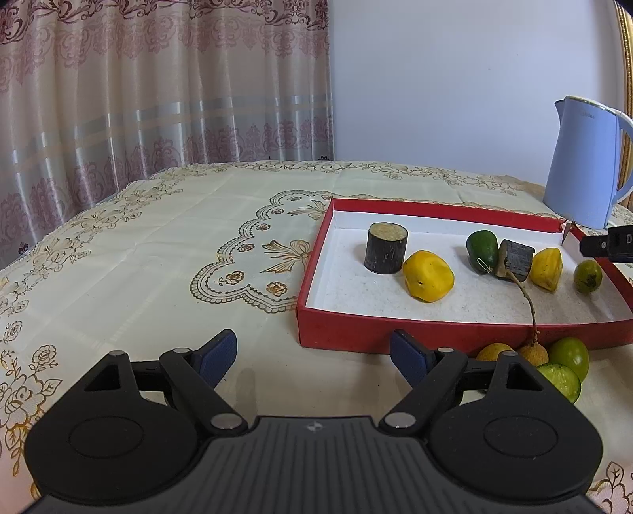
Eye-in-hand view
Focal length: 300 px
Comparing the point at (219, 188) with the point at (289, 267), the nearer to the camera is the point at (289, 267).
Comparing the point at (428, 208) with the point at (381, 273), the nearer to the camera is the point at (381, 273).
Comparing the point at (115, 307) with the point at (327, 149), the nearer to the camera is the point at (115, 307).
